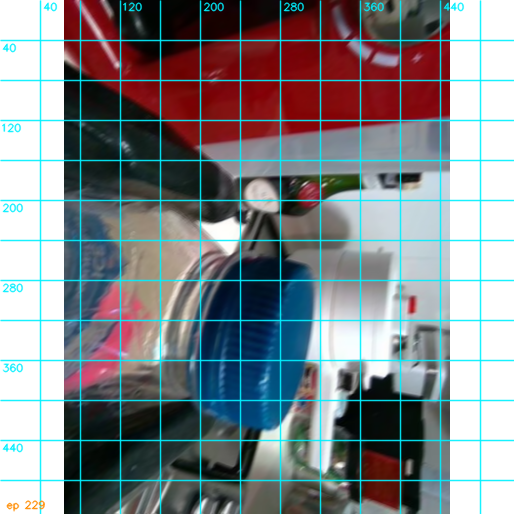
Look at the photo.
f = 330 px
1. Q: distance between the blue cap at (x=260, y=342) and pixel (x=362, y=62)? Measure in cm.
Around 17.5 cm, point to point.
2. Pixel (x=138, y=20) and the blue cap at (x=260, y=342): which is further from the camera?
That would be pixel (x=138, y=20).
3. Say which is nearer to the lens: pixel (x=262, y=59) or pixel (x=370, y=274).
The closer one is pixel (x=262, y=59).
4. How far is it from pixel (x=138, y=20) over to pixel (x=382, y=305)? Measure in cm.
Looks like 38.4 cm.
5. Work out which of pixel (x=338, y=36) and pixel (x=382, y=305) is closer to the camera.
It's pixel (x=338, y=36).
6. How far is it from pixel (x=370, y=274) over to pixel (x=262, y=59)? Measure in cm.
It comes to 32.6 cm.
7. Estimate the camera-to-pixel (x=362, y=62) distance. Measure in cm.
Depth: 17.1 cm.
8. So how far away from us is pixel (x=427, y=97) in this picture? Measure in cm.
Somewhere near 17.5 cm.
